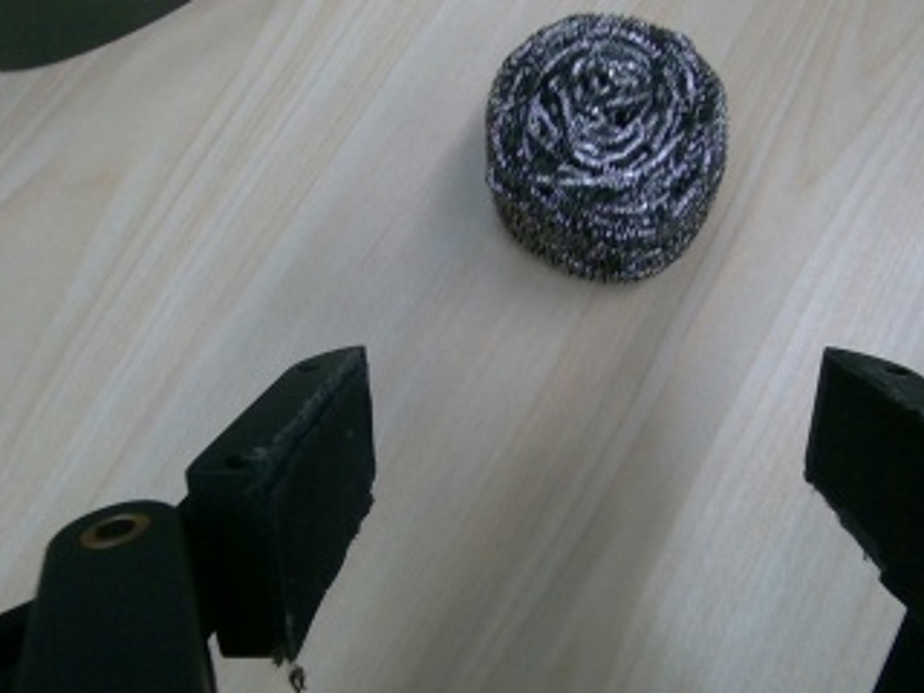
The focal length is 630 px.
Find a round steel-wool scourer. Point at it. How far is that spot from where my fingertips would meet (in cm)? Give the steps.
Where the fingertips would meet: pixel (590, 388), depth: about 11.4 cm
Round steel-wool scourer: pixel (607, 140), depth: about 13.3 cm
Ahead = object depth - fingertip depth = 13.3 - 11.4 = 1.9 cm
Right of the fingertips: about 0.5 cm
Down from the fingertips: about -5.1 cm
Distance = sqrt(ahead^2 + right^2 + down^2) = sqrt(1.9^2 + 0.5^2 + (-5.1)^2) = 5.5 cm
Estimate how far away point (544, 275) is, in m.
0.169
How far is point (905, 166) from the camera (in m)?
0.176
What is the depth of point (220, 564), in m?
0.068
